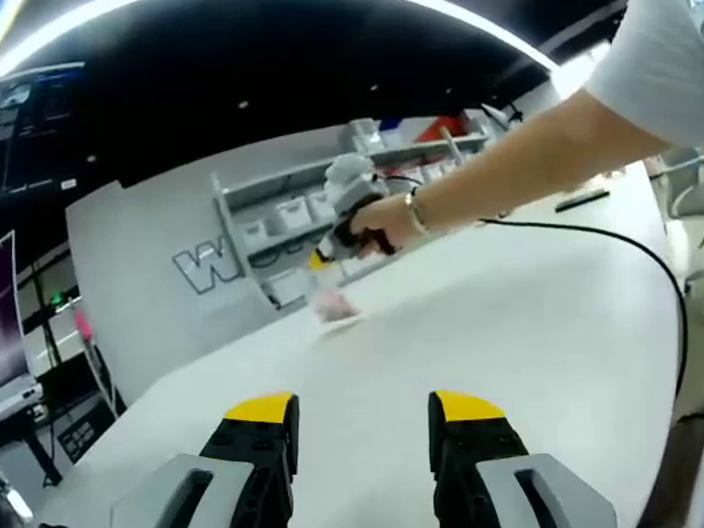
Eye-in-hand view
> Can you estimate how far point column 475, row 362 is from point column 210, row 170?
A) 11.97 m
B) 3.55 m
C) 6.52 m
B)
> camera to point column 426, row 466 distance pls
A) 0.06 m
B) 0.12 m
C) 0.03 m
B)
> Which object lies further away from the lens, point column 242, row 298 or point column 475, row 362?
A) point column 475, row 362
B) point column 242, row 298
B)
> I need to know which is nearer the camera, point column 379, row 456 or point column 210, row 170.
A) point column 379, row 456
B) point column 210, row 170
A)
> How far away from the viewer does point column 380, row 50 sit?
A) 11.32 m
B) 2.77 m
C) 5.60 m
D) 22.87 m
B)
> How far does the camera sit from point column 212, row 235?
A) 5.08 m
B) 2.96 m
B)
